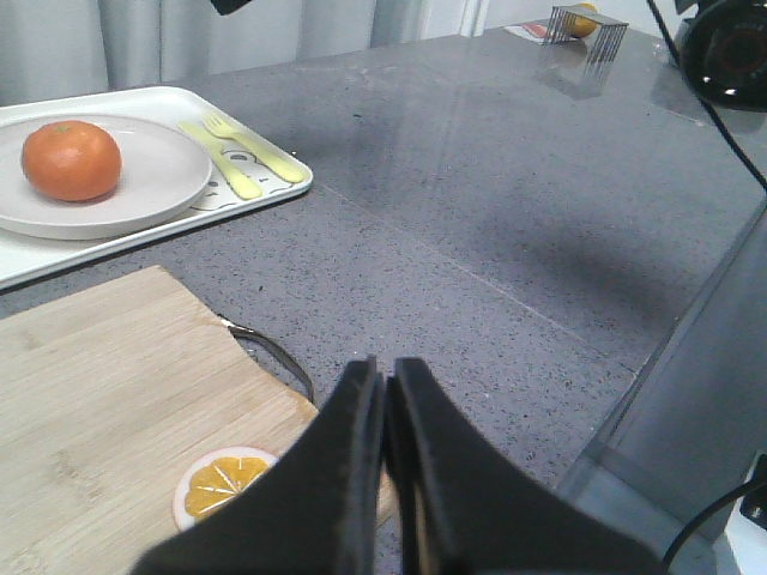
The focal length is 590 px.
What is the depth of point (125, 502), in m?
0.279
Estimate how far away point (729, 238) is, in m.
0.640
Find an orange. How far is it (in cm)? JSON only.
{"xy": [71, 159], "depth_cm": 45.4}
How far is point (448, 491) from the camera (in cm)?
7.2
